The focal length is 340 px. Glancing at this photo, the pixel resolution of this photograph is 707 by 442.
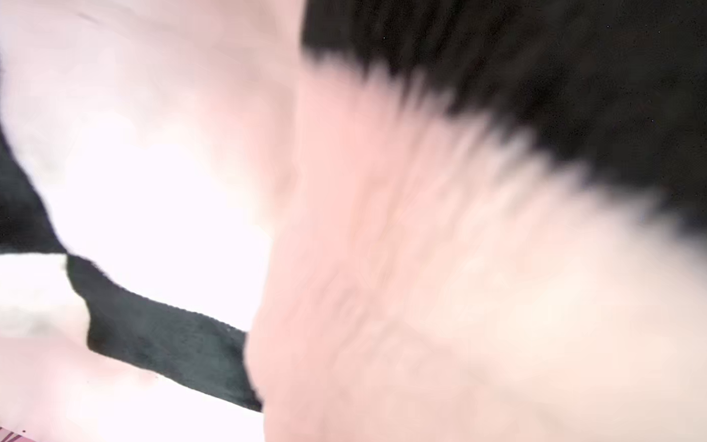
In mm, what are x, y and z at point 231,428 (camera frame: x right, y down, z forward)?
(-100, 160, 273)

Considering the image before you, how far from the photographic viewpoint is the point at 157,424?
1.021 feet

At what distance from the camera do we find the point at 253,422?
254 mm

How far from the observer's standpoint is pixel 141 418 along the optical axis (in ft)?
1.019

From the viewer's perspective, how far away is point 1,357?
0.306 meters

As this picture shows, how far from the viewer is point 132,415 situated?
1.032 ft

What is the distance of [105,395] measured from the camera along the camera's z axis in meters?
0.300

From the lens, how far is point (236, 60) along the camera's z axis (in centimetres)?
9.7

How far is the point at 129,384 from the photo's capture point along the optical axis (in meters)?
0.272

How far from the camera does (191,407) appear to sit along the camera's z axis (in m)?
0.267

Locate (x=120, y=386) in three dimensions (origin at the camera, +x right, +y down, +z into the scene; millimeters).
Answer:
(-188, 126, 279)

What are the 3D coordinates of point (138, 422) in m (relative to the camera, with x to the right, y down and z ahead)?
(-0.201, 0.179, 0.320)
